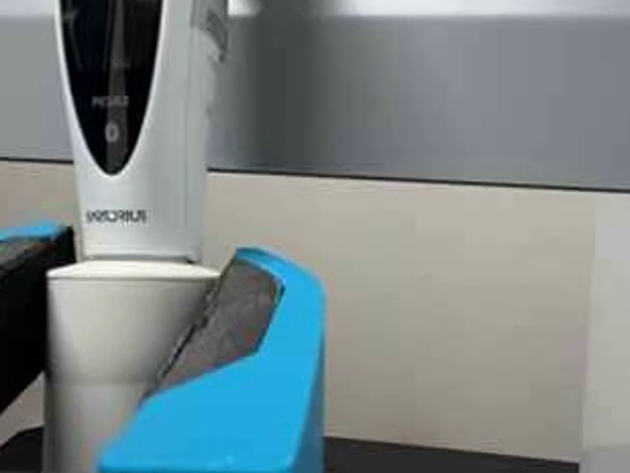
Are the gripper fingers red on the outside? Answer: No, they're blue.
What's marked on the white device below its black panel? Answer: Dark brand lettering, looks like SARTORIUS.
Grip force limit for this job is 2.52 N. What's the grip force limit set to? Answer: The grip force limit is 2.52 N.
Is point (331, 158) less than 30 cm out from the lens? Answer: Yes.
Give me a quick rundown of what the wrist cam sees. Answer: A white handheld device with a glossy black front panel sits upright on a pale cylindrical part, between two blue gripper fingers with dark, worn-looking pads. Behind it is a plain beige surface with a grey band above.
